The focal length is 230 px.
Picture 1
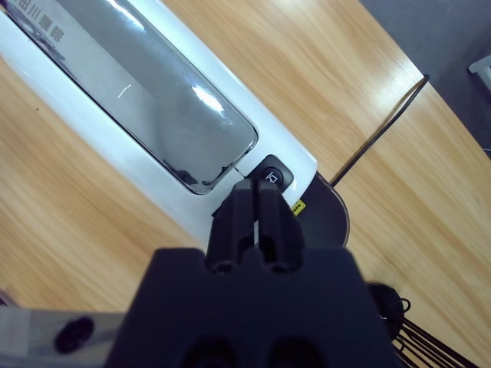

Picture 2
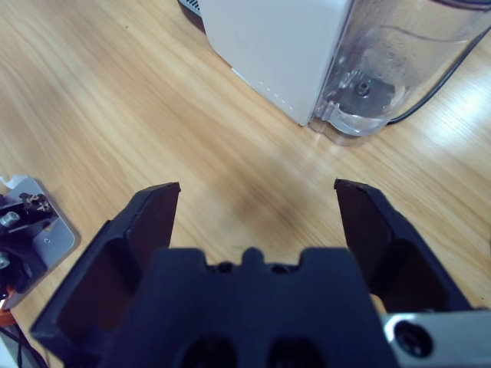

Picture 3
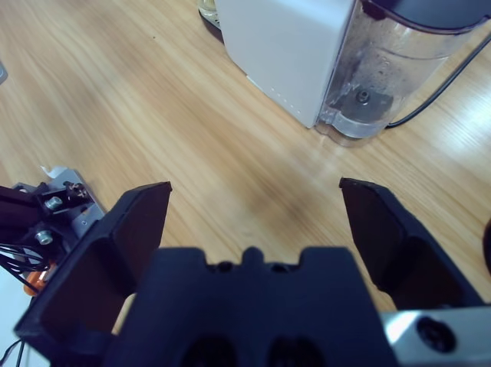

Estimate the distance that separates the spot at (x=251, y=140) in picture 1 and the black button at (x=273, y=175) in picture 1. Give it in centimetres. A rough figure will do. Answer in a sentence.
The vector from the spot at (x=251, y=140) in picture 1 to the black button at (x=273, y=175) in picture 1 has a length of 2cm.
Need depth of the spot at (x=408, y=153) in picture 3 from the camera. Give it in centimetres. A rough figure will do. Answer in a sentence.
The spot at (x=408, y=153) in picture 3 appears at a camera distance of 28cm.
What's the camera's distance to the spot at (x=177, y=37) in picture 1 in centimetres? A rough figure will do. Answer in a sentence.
The spot at (x=177, y=37) in picture 1 appears at a camera distance of 12cm.
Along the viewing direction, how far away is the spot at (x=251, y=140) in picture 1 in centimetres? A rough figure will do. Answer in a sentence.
The spot at (x=251, y=140) in picture 1 sits 12cm from the camera.
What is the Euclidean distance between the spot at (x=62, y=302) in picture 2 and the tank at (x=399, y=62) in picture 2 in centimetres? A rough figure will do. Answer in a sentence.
The segment joining the spot at (x=62, y=302) in picture 2 and the tank at (x=399, y=62) in picture 2 has a length of 20cm.
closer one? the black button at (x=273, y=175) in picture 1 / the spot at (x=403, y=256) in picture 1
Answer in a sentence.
For the black button at (x=273, y=175) in picture 1 versus the spot at (x=403, y=256) in picture 1, closer to the camera is the black button at (x=273, y=175) in picture 1.
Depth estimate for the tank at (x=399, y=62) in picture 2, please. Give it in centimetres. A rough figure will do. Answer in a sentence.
The tank at (x=399, y=62) in picture 2 sits 15cm from the camera.
